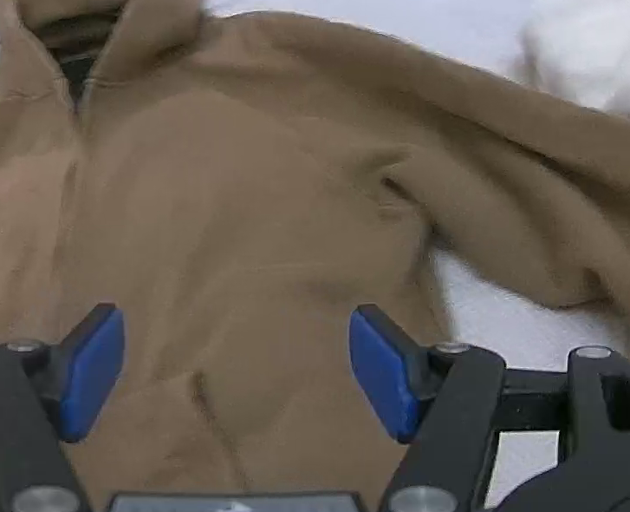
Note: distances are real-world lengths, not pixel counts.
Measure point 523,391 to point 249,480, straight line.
Point 523,391 and point 249,480 are 10.0 inches apart.
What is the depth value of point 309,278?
Point 309,278 lies at roughly 15.2 inches from the camera.
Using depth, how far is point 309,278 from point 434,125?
The distance from point 309,278 to point 434,125 is 5.6 inches.
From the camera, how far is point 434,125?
Looking through the camera, point 434,125 is about 17.2 inches away.
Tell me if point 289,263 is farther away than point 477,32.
Nope
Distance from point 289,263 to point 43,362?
A straight line from point 43,362 to point 289,263 would be 12.1 inches long.
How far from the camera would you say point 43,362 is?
From the lens, point 43,362 is about 3.6 inches away.
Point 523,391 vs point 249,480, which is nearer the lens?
Looking at point 523,391 and point 249,480, the camera sits closer to point 523,391.
